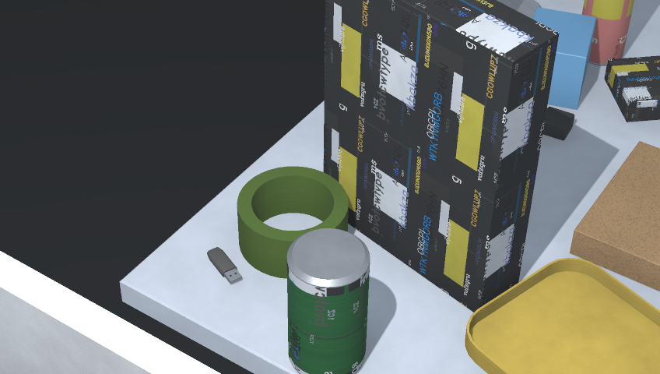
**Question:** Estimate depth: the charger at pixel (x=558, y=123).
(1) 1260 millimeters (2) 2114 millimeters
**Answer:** (1)

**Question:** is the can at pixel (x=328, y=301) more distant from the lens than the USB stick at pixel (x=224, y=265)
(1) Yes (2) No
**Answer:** (2)

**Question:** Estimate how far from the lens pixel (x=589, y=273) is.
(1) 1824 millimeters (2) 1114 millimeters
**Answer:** (2)

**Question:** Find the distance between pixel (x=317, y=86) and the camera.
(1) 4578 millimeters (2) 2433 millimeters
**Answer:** (2)

